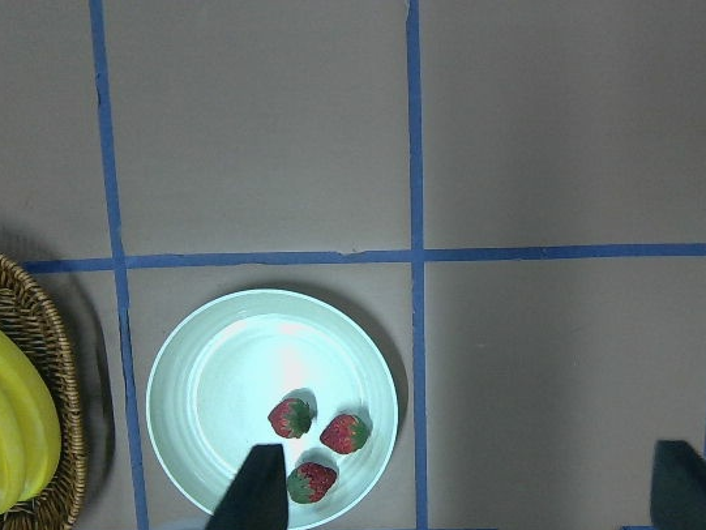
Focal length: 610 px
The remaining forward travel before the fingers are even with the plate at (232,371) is 31.6 centimeters.
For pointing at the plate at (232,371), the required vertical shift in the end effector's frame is down.
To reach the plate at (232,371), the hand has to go left.
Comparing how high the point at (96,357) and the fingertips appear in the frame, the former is higher.
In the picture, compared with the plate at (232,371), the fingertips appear lower.
